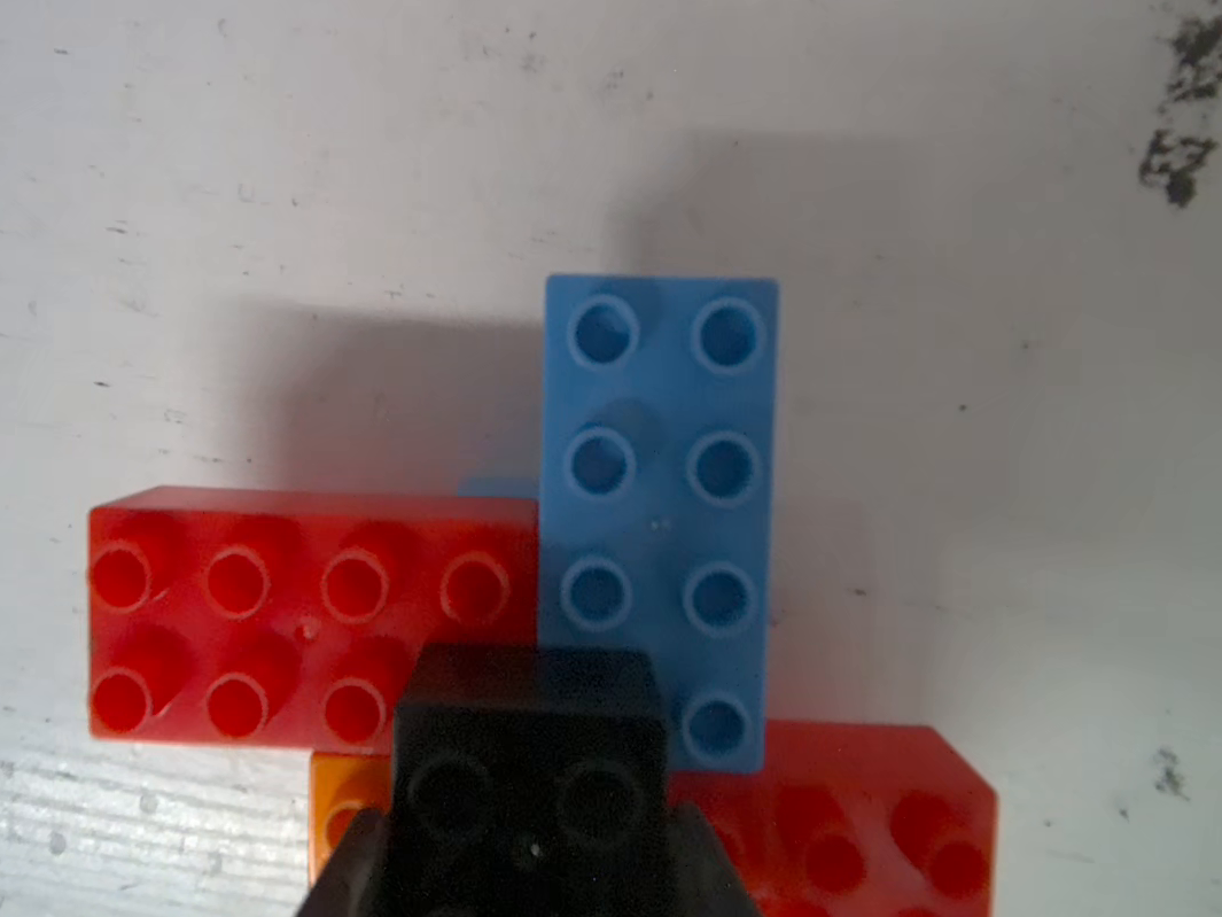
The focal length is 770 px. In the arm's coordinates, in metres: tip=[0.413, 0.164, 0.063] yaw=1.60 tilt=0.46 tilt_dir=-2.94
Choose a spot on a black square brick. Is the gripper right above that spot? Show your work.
Black square brick: at (532, 797)
Going straight down, the gripper lands at: (528, 846)
Error right in the image ≈ 0.001 m
Error up in the image ≈ 0.012 m
Image right, in the arm's axes = (cos(yaw), sin(yaw)) = (cos(1.60), sin(1.60)) = (-0.029, 1.000)
Image up, in the arm's axes = (-sin(yaw), cos(yaw)) = (-1.000, -0.029)
Move = error right * image right + error up * image up = 0.001 * (-0.029, 1.000) + 0.012 * (-1.000, -0.029) = (-0.012, 0.001) m
New position = tip + move = (0.413, 0.164) + (-0.012, 0.001) = (0.401, 0.165) m
Distance to move = sqrt((-0.012)^2 + 0.001^2) = 0.012 m
Lined up (within 0.02 m)? 0.012 < 0.02, so yes
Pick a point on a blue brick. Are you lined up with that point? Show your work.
Blue brick: at (663, 500)
Going straight down, the gripper lands at: (528, 846)
Error right in the image ≈ 0.017 m
Error up in the image ≈ 0.040 m
Image right, in the arm's axes = (cos(yaw), sin(yaw)) = (cos(1.60), sin(1.60)) = (-0.029, 1.000)
Image up, in the arm's axes = (-sin(yaw), cos(yaw)) = (-1.000, -0.029)
Move = error right * image right + error up * image up = 0.017 * (-0.029, 1.000) + 0.040 * (-1.000, -0.029) = (-0.040, 0.016) m
New position = tip + move = (0.413, 0.164) + (-0.040, 0.016) = (0.373, 0.180) m
Distance to move = sqrt((-0.040)^2 + 0.016^2) = 0.043 m
Lined up (within 0.02 m)? 0.043 >= 0.02, so no
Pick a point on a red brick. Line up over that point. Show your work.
Red brick: at (311, 613)
Going straight down, the gripper lands at: (528, 846)
Error right in the image ≈ -0.031 m
Error up in the image ≈ 0.023 m
Image right, in the arm's axes = (cos(yaw), sin(yaw)) = (cos(1.60), sin(1.60)) = (-0.029, 1.000)
Image up, in the arm's axes = (-sin(yaw), cos(yaw)) = (-1.000, -0.029)
Move = error right * image right + error up * image up = -0.031 * (-0.029, 1.000) + 0.023 * (-1.000, -0.029) = (-0.022, -0.032) m
New position = tip + move = (0.413, 0.164) + (-0.022, -0.032) = (0.391, 0.132) m
Distance to move = sqrt((-0.022)^2 + (-0.032)^2) = 0.039 m
Lined up before the move (within 0.02 m)? 0.039 >= 0.02, so no
